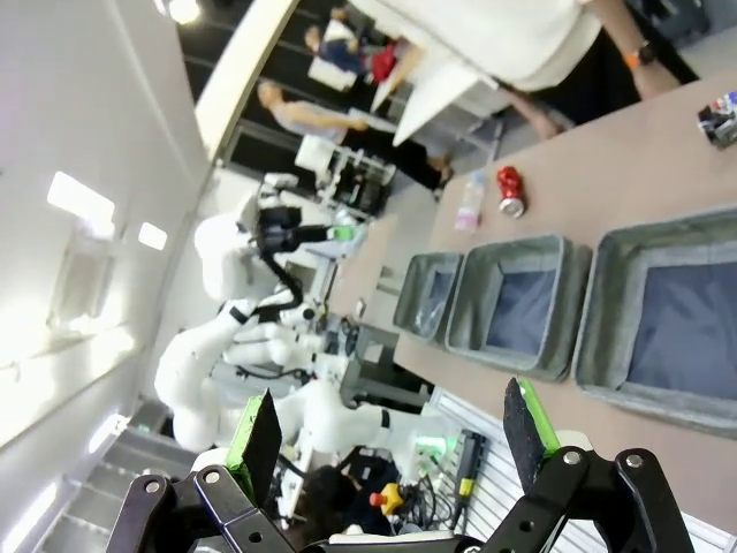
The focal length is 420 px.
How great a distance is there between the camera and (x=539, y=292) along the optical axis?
2.397 feet

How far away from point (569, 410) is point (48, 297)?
2.771 meters

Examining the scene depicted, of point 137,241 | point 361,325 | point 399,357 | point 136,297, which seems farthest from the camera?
point 136,297

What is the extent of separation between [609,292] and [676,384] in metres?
0.162

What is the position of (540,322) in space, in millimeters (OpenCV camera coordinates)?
(308, 65, 703)

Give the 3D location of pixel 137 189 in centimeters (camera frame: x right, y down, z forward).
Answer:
(-198.6, -83.1, 326.7)

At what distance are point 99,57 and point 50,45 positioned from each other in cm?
50.8

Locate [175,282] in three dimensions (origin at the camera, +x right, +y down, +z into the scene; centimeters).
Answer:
(-266.0, -3.1, 554.4)

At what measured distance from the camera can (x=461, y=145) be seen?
141.52 inches

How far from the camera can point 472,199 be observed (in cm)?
104.9

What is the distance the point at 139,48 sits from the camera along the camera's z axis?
7.354 feet

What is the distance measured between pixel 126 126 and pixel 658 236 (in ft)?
10.427

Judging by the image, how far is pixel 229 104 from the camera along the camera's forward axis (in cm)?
496.1

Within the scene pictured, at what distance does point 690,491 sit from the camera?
329mm

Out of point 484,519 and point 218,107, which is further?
point 218,107

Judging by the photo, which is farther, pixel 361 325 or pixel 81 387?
pixel 81 387

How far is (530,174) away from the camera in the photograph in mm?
878

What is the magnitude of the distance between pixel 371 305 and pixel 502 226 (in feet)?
3.869

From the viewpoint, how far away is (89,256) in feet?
8.573

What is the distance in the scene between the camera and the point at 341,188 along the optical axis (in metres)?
5.010

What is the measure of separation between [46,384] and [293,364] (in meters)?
1.788

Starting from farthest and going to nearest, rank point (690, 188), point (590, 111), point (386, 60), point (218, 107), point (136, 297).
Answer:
point (218, 107), point (136, 297), point (386, 60), point (590, 111), point (690, 188)
